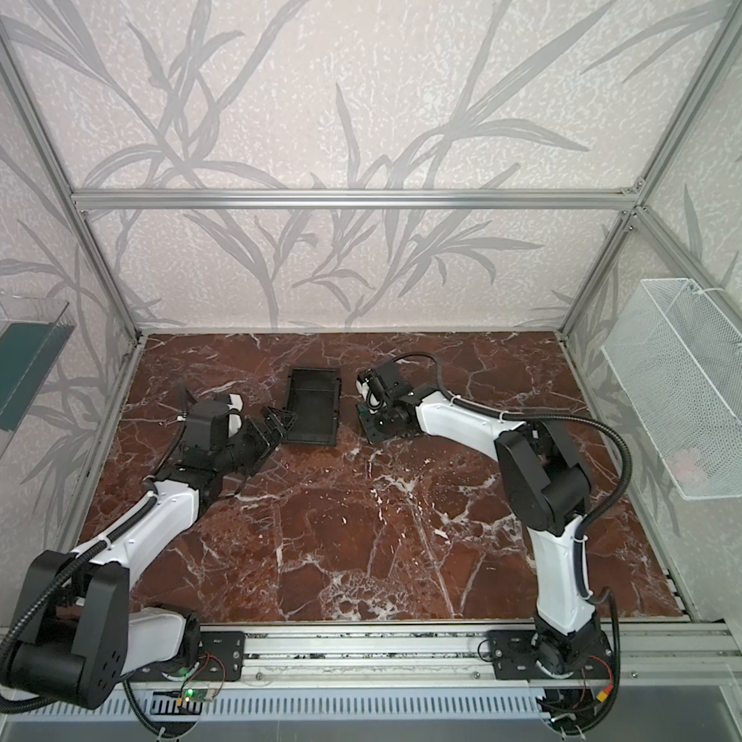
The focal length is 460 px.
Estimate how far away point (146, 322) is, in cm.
124.9
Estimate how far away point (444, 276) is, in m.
1.159
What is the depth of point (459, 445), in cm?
101.7
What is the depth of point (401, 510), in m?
0.919
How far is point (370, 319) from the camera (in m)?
1.249
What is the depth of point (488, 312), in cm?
125.0
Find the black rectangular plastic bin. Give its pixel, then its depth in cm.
(292, 424), 81.7 cm
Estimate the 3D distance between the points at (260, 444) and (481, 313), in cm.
77.4
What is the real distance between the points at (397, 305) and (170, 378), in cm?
62.0
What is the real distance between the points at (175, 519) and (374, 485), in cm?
48.1
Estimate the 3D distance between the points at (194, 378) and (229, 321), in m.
0.208
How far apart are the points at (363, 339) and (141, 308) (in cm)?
59.6
